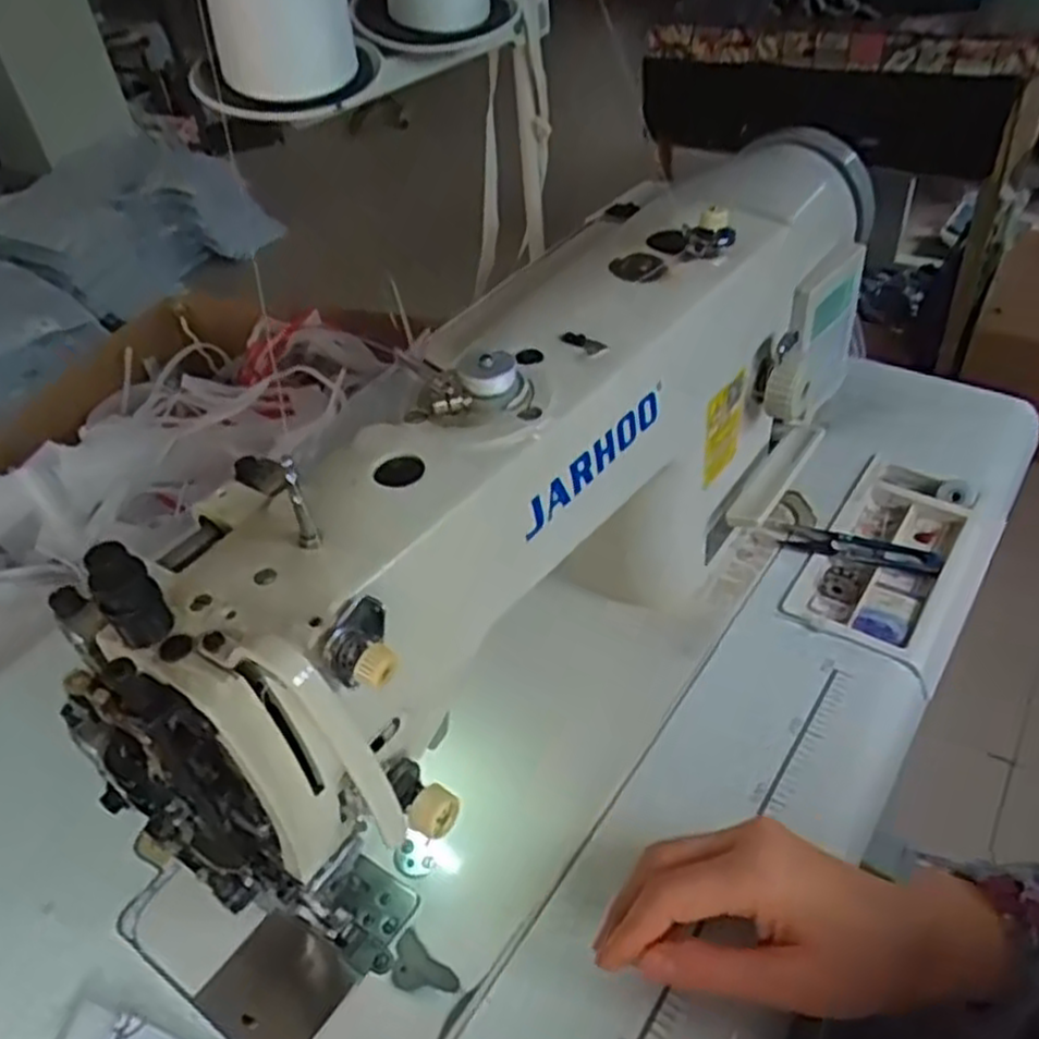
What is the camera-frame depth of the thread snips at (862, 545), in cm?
59.3
